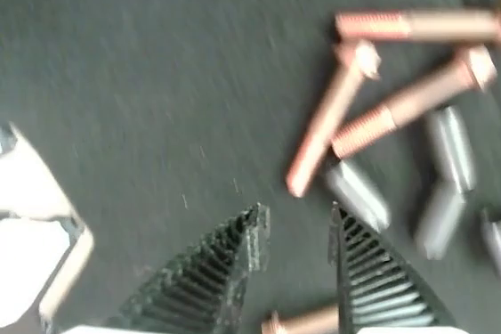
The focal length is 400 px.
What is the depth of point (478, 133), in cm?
20.0
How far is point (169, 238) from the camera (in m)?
0.214
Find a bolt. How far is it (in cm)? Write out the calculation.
Pixel: (472, 69)
Edges: (333, 138), (490, 59)
Span in the image = sqrt((490 - 333)^2 + (138 - 59)^2) = 176 px
Real span: about 7.6 cm
Depth = focal length * real span / span in the image = 400 * 7.6 / 176 = 17.3 cm
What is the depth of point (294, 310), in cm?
22.9
